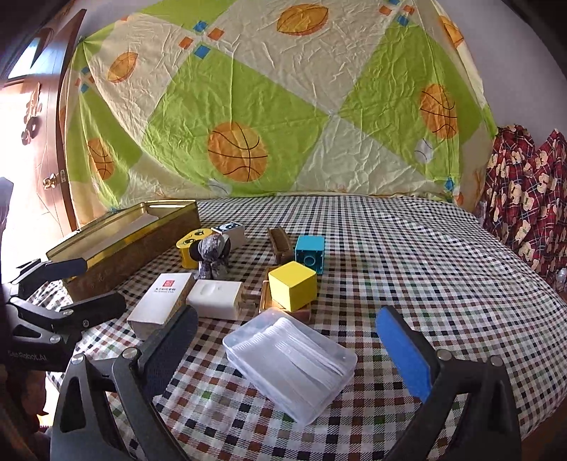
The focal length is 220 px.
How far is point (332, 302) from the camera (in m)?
0.195
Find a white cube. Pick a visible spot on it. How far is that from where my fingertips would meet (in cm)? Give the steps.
Where the fingertips would meet: at (287, 304), depth ≈ 12.9 cm
White cube: at (233, 229), depth ≈ 29.5 cm
Forward = object depth − fingertip depth = 29.5 − 12.9 = 16.6 cm
Right of the fingertips ≈ -7.4 cm
Down from the fingertips ≈ -5.7 cm
Straight-line distance = √(forward² + right² + down²) = √(16.6² + (-7.4)² + (-5.7)²) = 19.0 cm
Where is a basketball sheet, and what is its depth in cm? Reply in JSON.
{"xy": [197, 98], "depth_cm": 42.7}
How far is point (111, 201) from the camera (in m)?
0.563
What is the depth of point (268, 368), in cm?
11.5
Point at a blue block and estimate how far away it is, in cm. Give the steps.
Location: (310, 248)
Edge pixels: (294, 254), (323, 255)
Span in the image = √((323 − 294)² + (255 − 254)²) = 29 px
True span ≈ 3.2 cm
Depth = focal length × true span ÷ span in the image = 220 × 3.2 ÷ 29 = 24.3 cm
